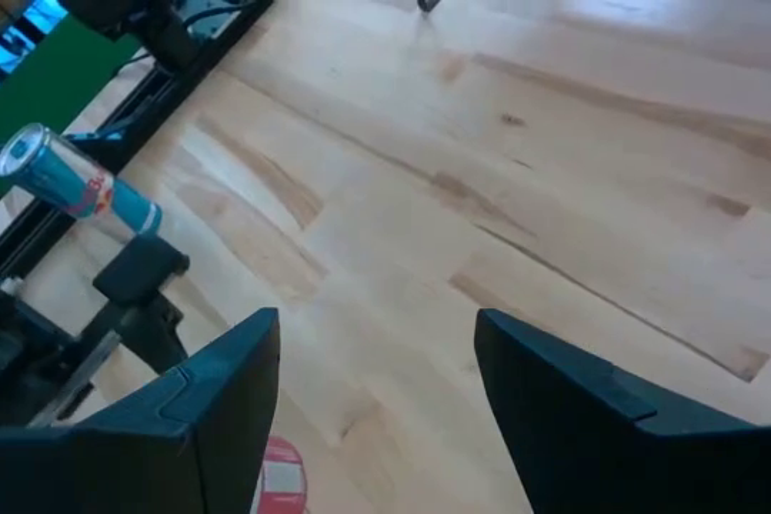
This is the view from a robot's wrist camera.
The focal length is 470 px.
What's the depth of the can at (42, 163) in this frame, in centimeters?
roughly 36.8 cm
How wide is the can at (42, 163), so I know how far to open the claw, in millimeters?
roughly 51 mm
